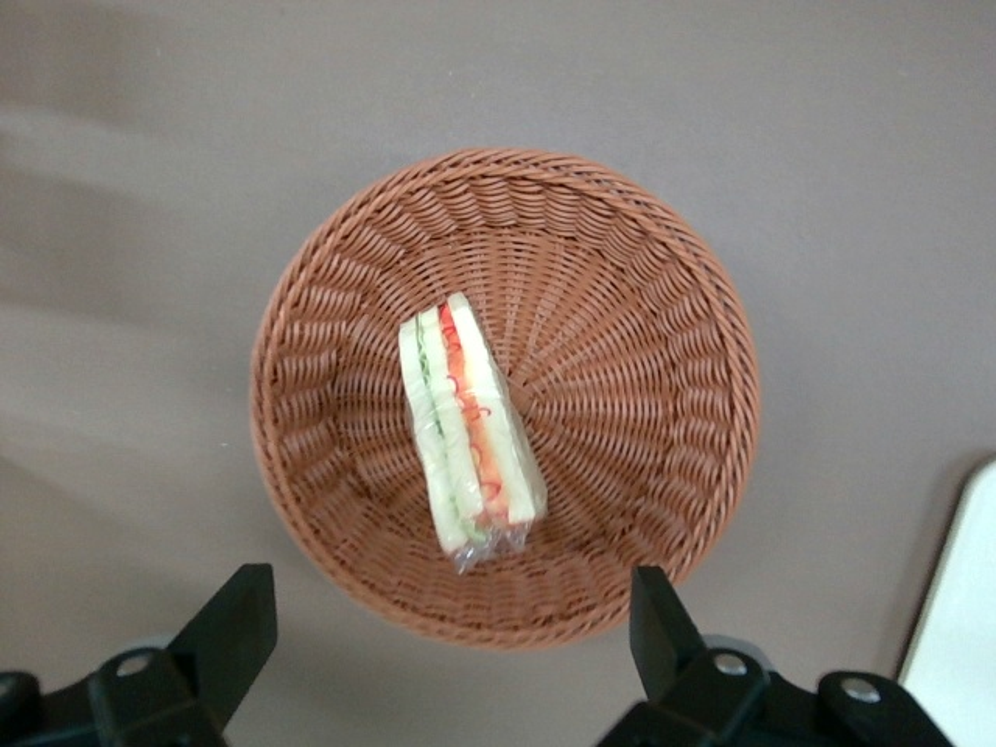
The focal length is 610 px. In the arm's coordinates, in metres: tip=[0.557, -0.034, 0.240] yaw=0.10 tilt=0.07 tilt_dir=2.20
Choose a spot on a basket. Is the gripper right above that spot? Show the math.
Basket: at (654, 391)
Going straight down, the gripper lands at: (485, 461)
Error right in the image ≈ 0.102 m
Error up in the image ≈ 0.021 m
Image right, in the arm's axes = (cos(yaw), sin(yaw)) = (cos(0.10), sin(0.10)) = (0.995, 0.100)
Image up, in the arm's axes = (-sin(yaw), cos(yaw)) = (-0.100, 0.995)
Move = error right × image right + error up × image up = 0.102 × (0.995, 0.100) + 0.021 × (-0.100, 0.995) = (0.099, 0.031) m
Goal = tip + move = (0.557, -0.034) + (0.099, 0.031) = (0.656, -0.003) m
Length of the move = √(0.099² + 0.031²) = 0.104 m
Lined up (within 0.02 m)? 0.104 ≥ 0.02, so no
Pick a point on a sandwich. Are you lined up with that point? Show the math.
Sandwich: at (466, 431)
Going straight down, the gripper lands at: (485, 461)
Error right in the image ≈ -0.010 m
Error up in the image ≈ 0.012 m
Image right, in the arm's axes = (cos(yaw), sin(yaw)) = (cos(0.10), sin(0.10)) = (0.995, 0.100)
Image up, in the arm's axes = (-sin(yaw), cos(yaw)) = (-0.100, 0.995)
Move = error right × image right + error up × image up = -0.010 × (0.995, 0.100) + 0.012 × (-0.100, 0.995) = (-0.011, 0.011) m
Goal = tip + move = (0.557, -0.034) + (-0.011, 0.011) = (0.546, -0.023) m
Length of the move = √((-0.011)² + 0.011²) = 0.016 m
Lined up (within 0.02 m)? 0.016 < 0.02, so yes
